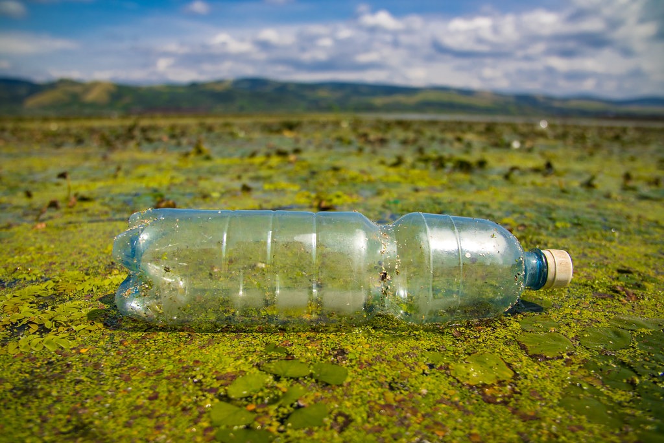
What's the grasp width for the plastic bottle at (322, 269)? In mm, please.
85 millimetres
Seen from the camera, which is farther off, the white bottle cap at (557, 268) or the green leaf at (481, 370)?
the white bottle cap
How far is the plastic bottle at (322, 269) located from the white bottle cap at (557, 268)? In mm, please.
176 millimetres
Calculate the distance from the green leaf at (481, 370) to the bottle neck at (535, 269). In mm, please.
108 millimetres
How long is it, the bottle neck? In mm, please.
31 millimetres
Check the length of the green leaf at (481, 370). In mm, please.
38 millimetres
